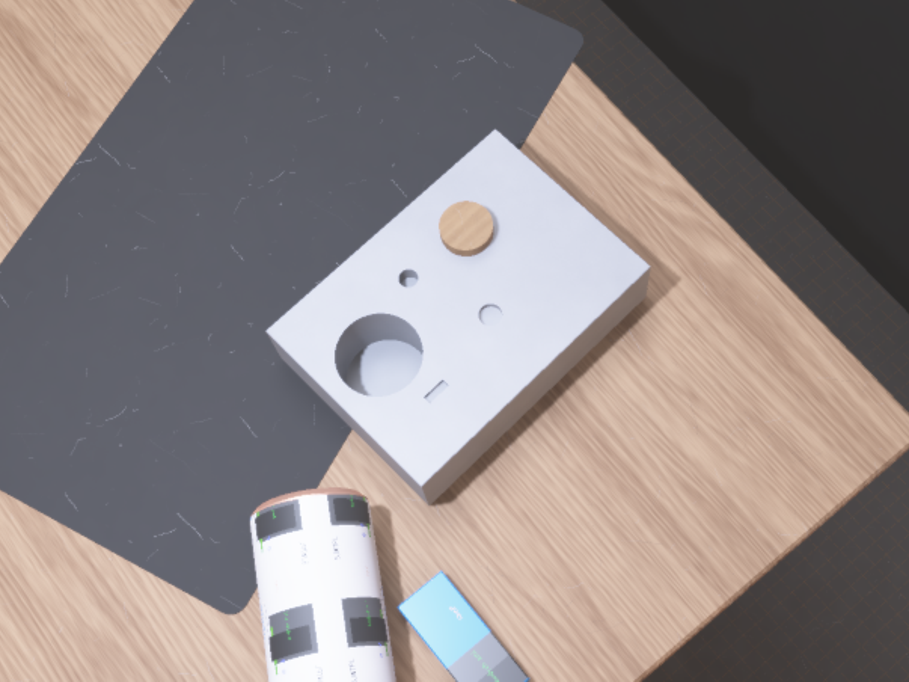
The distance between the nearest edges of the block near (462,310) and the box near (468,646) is 0.041 m.
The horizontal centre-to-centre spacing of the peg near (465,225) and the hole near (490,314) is 0.055 m.
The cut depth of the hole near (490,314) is 0.005 m.
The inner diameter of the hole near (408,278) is 0.012 m.
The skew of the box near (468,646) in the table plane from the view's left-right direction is 51 degrees.
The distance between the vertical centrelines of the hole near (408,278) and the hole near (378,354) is 0.050 m.
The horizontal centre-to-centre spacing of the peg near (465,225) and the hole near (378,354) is 0.091 m.
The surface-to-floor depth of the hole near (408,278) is 0.012 m.
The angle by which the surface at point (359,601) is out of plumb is 46 degrees.
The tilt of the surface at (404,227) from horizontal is 0 degrees.
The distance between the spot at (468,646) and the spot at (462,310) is 0.191 m.
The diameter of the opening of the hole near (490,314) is 0.014 m.
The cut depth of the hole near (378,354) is 0.045 m.
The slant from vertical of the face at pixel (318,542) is 78 degrees.
